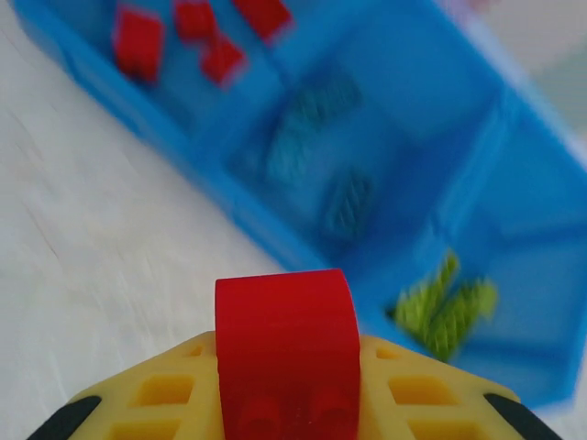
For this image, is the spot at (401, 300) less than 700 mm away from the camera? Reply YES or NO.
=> YES
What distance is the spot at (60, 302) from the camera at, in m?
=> The spot at (60, 302) sits about 0.245 m away.
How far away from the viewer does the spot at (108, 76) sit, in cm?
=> Maybe 23.7 cm.
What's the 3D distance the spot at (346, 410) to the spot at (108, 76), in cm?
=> Around 25.4 cm.
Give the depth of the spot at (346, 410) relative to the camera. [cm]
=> Looks like 6.0 cm.
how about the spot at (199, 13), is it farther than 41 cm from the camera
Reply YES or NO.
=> NO
